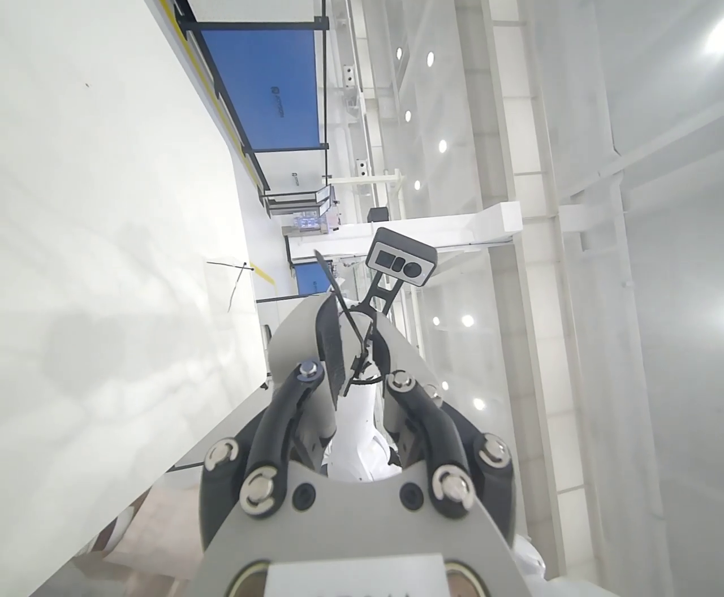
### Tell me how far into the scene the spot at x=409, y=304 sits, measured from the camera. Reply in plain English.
About 5.04 meters from the camera.

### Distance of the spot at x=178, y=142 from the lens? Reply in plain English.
Roughly 0.38 meters from the viewpoint.

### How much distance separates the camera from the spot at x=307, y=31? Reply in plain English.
1.41 meters or so.

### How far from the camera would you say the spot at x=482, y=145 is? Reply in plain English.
Roughly 2.99 meters.

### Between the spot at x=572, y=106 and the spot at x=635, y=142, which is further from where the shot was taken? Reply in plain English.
The spot at x=572, y=106 lies farther out.

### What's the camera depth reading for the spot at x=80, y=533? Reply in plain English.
I'd say 0.17 meters.

